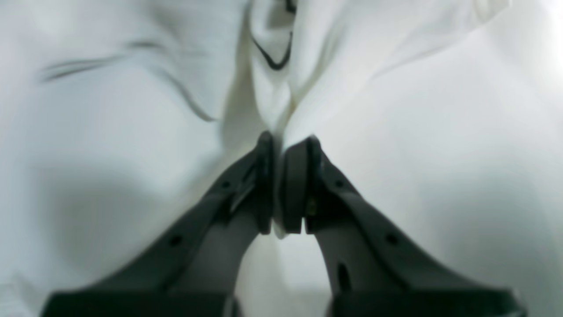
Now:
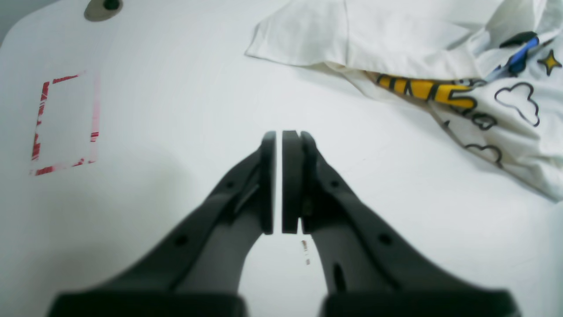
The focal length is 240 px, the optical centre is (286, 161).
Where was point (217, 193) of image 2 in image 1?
on the gripper
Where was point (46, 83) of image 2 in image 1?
out of view
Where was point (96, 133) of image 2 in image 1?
out of view
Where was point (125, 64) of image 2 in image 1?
out of view
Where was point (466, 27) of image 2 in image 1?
out of view
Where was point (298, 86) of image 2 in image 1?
out of view
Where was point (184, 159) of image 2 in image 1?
out of view
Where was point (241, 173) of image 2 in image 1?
on the gripper
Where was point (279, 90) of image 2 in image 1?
out of view
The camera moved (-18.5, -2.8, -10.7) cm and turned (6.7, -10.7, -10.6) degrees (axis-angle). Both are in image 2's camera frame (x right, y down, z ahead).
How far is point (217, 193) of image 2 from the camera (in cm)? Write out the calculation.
In image 1: it moves with the camera, so can't triangulate
Estimated depth: about 8.1 cm
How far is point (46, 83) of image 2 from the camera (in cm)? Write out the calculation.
In image 1: out of view, so can't triangulate
Estimated depth: about 36.5 cm
